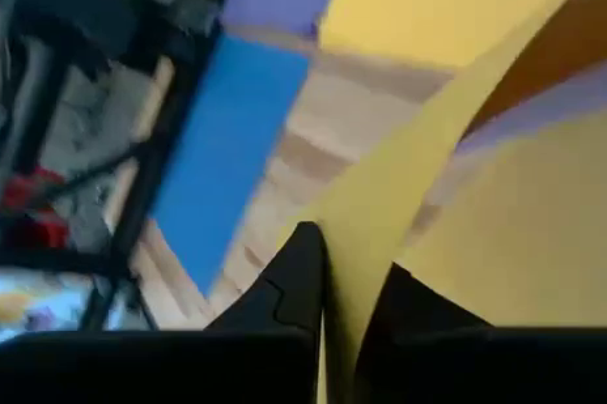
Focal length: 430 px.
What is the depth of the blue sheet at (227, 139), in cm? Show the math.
True size ≈ 30.1 cm
Opposite edges: (177, 255), (268, 46)
Apparent size = √((268 − 177)² + (255 − 46)²) = 228 px
Distance from the camera = focal length × true size / apparent size = 430 × 30.1 / 228 = 56.8 cm
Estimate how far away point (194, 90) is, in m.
0.648
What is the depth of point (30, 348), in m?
0.034
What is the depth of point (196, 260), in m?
0.540
